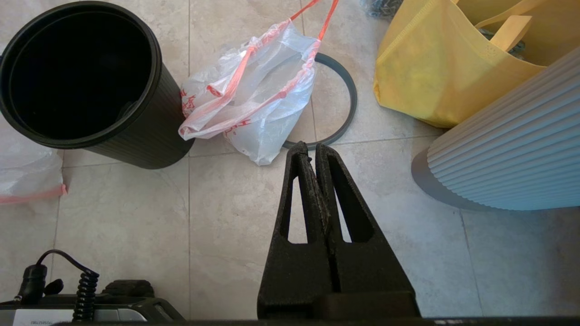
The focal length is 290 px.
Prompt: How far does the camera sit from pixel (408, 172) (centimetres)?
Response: 66.8 cm

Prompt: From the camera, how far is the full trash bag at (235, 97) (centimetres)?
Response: 52.9 cm

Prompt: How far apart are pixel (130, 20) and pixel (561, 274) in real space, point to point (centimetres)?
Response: 99.5 cm

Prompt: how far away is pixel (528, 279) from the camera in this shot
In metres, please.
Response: 0.628 m

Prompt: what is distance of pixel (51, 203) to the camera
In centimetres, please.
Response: 66.7 cm

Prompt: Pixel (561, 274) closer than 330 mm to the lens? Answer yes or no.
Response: no

